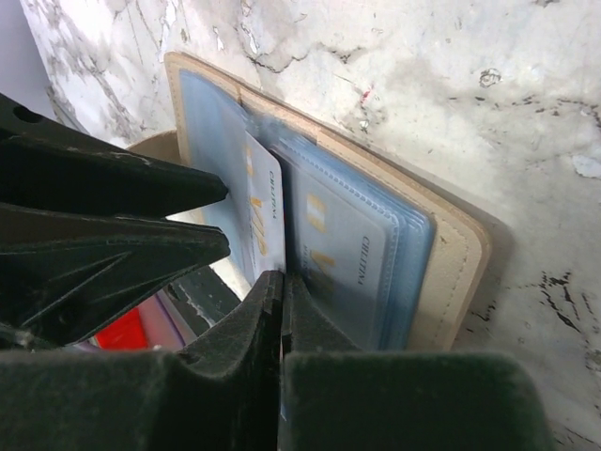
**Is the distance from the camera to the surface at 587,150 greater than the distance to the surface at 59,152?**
nope

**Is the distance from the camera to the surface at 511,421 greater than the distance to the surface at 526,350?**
nope

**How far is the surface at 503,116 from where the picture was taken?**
77 mm

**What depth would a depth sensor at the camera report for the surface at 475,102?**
80 mm

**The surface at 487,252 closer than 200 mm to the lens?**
yep

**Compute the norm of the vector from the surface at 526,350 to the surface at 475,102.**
58 mm

